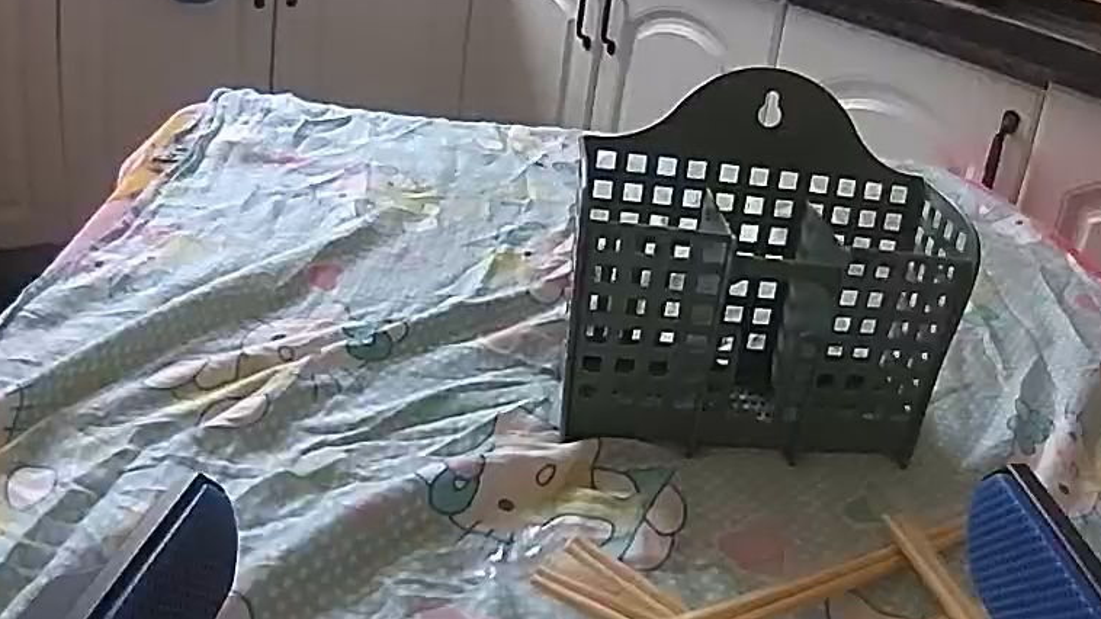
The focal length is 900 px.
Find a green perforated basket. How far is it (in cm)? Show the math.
Location: (770, 285)
Endpoints: (761, 445), (791, 74)
Size in pixels = √((791 - 761)² + (445 - 74)²) = 372 px
Physical size ≈ 17.4 cm
Distance from the camera = focal length · physical size / size in pixels = 900 · 17.4 / 372 = 42.1 cm
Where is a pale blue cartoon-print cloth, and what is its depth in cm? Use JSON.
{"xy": [310, 305], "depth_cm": 46.8}
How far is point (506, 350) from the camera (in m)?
0.46
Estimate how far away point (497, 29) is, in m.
1.71
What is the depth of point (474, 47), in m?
1.80
